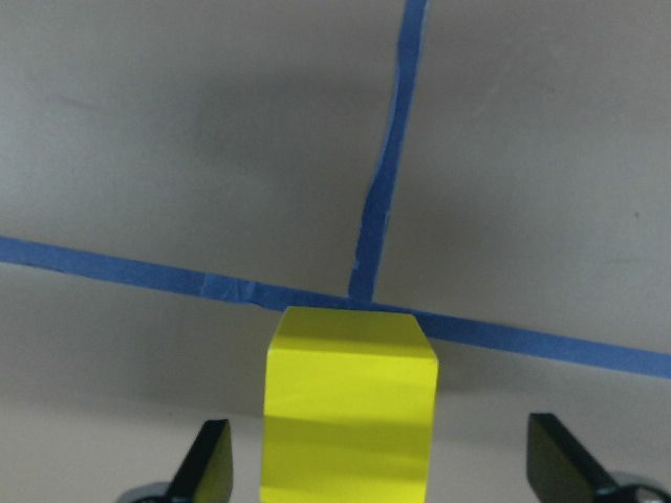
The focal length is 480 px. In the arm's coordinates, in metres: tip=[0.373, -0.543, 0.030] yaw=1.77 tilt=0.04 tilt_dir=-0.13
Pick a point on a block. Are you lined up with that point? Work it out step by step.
Block: at (351, 410)
Going straight down, the gripper lands at: (375, 427)
Error right in the picture ≈ -0.008 m
Error up in the picture ≈ 0.012 m
Picture right, in the arm's axes = (cos(yaw), sin(yaw)) = (cos(1.77), sin(1.77)) = (-0.198, 0.980)
Picture up, in the arm's axes = (-sin(yaw), cos(yaw)) = (-0.980, -0.198)
Move = error right × picture right + error up × picture up = -0.008 × (-0.198, 0.980) + 0.012 × (-0.980, -0.198) = (-0.010, -0.010) m
Goal = tip + move = (0.373, -0.543) + (-0.010, -0.010) = (0.363, -0.553) m
Length of the move = √((-0.010)² + (-0.010)²) = 0.014 m
Lined up (within 0.02 m)? 0.014 < 0.02, so yes
